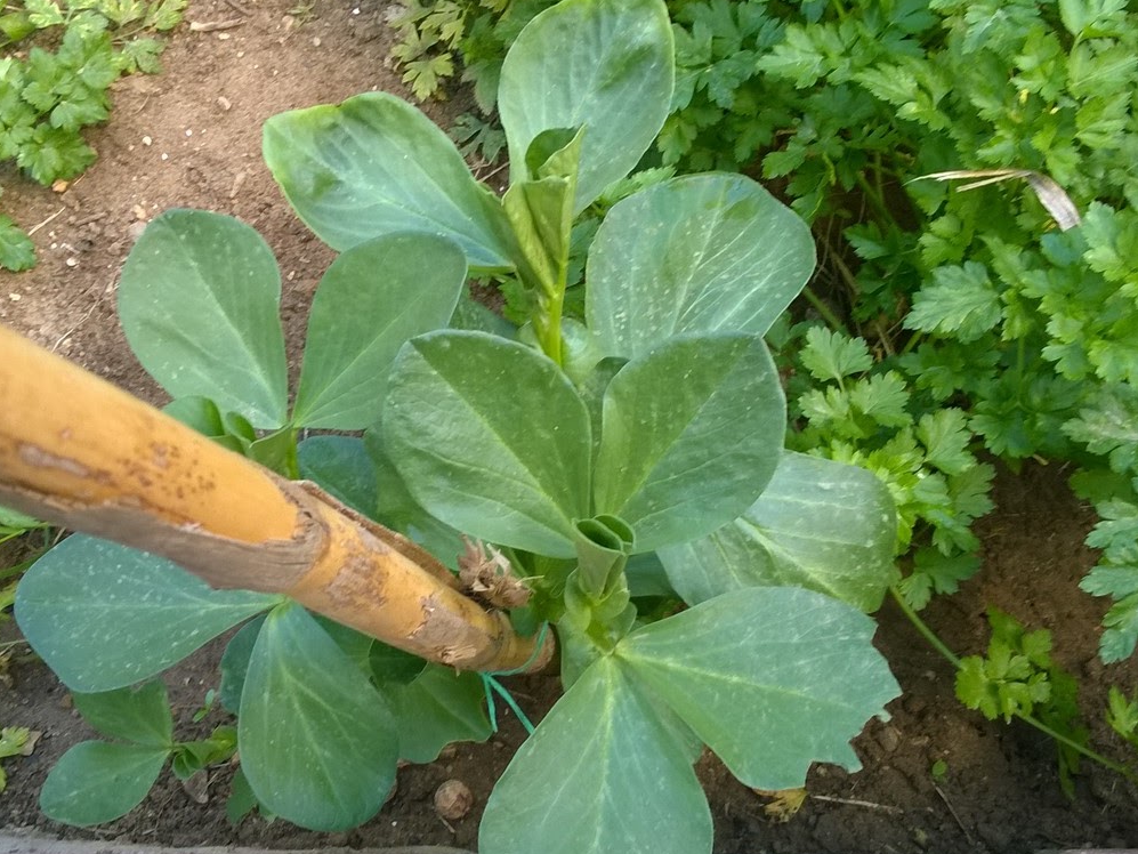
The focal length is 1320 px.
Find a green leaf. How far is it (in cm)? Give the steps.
Pixel: (765, 678)
Edge pixels: (616, 652), (896, 697)
Apparent size = √((896 − 616)² + (697 − 652)²) = 284 px
True size ≈ 6.3 cm
Distance = focal length × true size / apparent size = 1320 × 6.3 / 284 = 29.3 cm
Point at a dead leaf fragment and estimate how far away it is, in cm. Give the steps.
Pixel: (1033, 183)
Edge pixels: (912, 178), (1079, 208)
Apparent size = √((1079 − 912)² + (208 − 178)²) = 170 px
True size ≈ 5.3 cm
Distance = focal length × true size / apparent size = 1320 × 5.3 / 170 = 41.2 cm
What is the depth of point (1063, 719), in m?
0.441
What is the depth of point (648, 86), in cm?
33.7
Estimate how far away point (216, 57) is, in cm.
60.2
